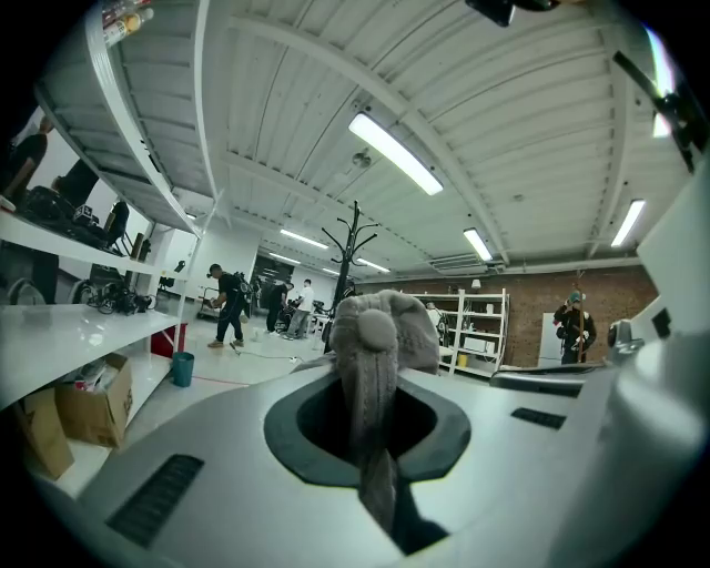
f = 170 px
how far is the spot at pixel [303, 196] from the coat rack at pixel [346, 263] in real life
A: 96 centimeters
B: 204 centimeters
B: 204 centimeters

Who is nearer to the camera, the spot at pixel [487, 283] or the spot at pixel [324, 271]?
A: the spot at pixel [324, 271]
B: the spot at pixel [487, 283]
B: the spot at pixel [487, 283]

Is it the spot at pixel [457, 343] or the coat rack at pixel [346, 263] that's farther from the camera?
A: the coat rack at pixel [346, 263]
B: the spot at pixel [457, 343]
B: the spot at pixel [457, 343]

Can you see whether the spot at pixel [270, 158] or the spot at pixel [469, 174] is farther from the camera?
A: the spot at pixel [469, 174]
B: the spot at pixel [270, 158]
B: the spot at pixel [270, 158]

